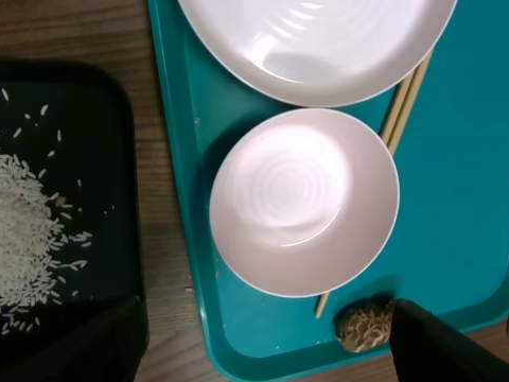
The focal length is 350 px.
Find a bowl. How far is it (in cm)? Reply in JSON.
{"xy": [305, 191], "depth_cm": 24.6}
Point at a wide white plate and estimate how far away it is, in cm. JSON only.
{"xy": [322, 52], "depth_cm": 22.7}
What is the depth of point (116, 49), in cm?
20.4
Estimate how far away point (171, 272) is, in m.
0.251
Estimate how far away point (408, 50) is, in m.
0.230
